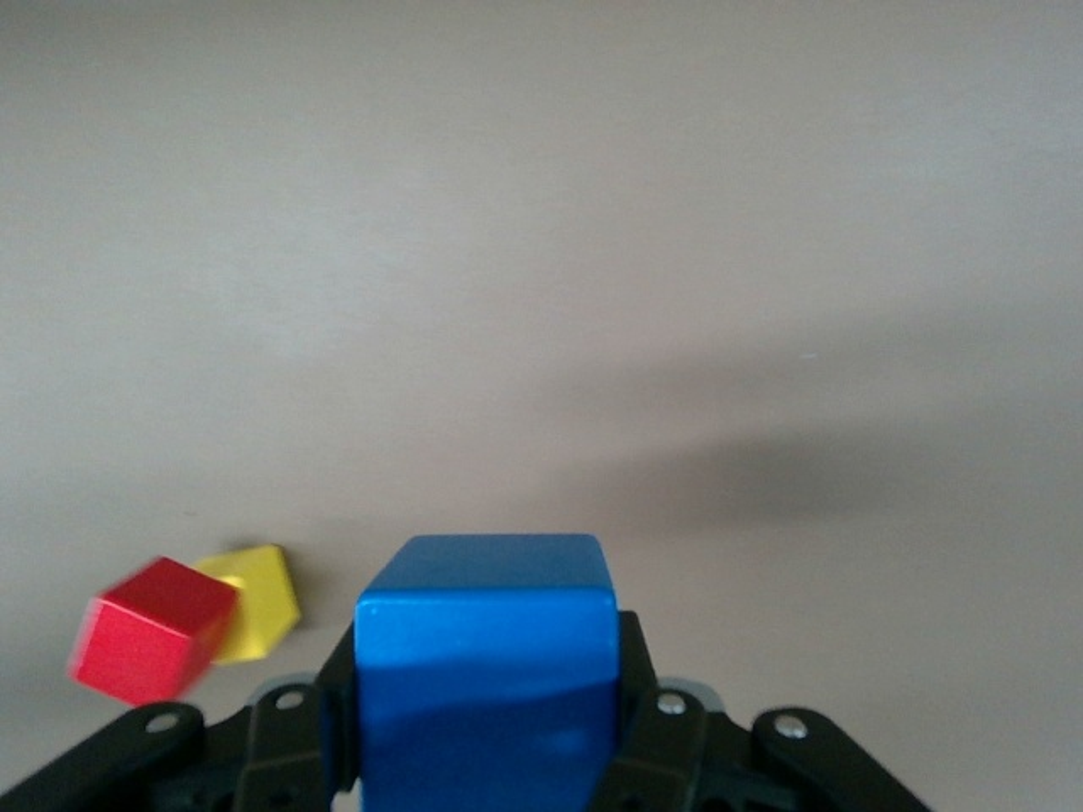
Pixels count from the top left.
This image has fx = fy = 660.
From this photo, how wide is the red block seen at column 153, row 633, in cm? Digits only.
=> 6.0
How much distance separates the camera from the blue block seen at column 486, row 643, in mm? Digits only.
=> 121
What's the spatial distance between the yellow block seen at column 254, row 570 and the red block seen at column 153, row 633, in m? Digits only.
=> 0.072
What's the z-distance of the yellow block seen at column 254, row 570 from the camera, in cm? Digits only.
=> 37.3
